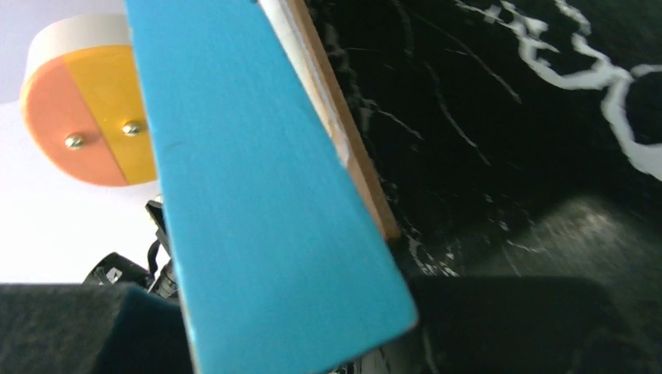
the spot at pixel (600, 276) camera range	12 cm
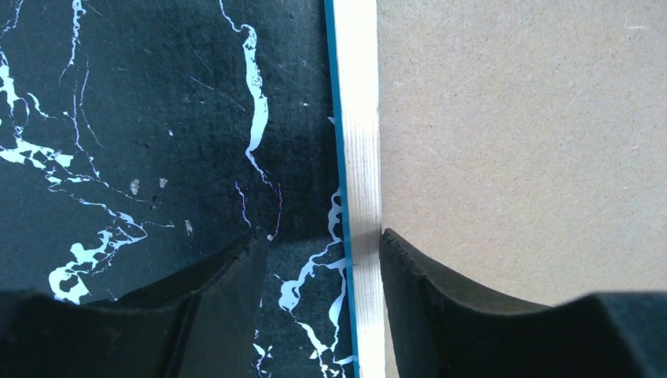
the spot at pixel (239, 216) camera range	16 cm
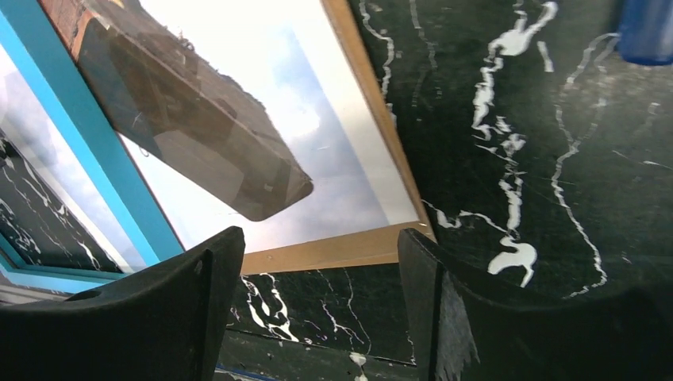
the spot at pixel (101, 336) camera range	6 cm
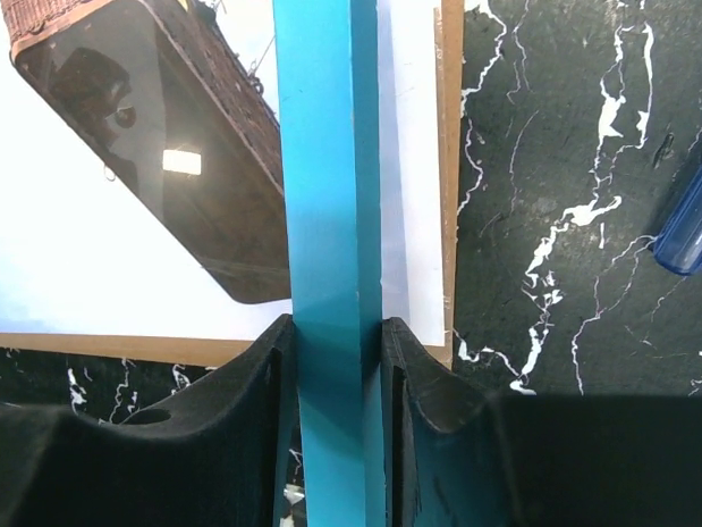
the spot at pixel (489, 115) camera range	20 cm
